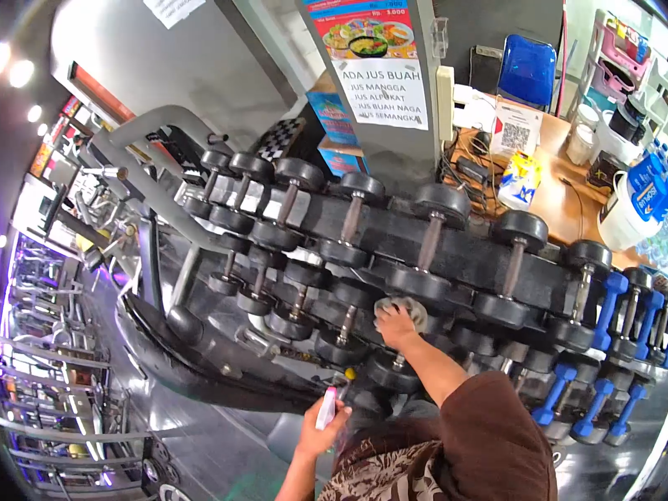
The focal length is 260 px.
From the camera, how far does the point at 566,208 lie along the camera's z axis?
21.92 inches

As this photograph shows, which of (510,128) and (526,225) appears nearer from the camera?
(526,225)

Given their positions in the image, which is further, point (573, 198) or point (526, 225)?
point (573, 198)

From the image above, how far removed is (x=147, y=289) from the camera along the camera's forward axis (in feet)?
5.622

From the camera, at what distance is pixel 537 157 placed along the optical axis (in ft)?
2.068

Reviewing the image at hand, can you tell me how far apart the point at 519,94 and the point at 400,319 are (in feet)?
5.533

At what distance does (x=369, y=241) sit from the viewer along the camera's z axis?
692 mm

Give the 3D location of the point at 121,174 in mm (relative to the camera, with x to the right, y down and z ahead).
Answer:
(-712, -251, 613)

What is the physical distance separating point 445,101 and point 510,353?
0.711m

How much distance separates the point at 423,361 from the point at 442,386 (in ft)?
0.318

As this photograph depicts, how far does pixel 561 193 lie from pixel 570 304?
38.7cm

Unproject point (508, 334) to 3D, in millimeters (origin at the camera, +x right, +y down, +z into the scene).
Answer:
(479, 232, 566)

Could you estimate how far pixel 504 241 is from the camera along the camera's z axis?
0.532 m

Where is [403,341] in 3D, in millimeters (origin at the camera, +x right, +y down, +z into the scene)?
(164, 216, 571)

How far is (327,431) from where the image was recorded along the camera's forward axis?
1.256 feet

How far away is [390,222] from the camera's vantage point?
26.05 inches

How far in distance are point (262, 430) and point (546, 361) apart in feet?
5.624

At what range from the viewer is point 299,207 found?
789 millimetres

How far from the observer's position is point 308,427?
395 millimetres

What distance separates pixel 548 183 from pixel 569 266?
0.298 m
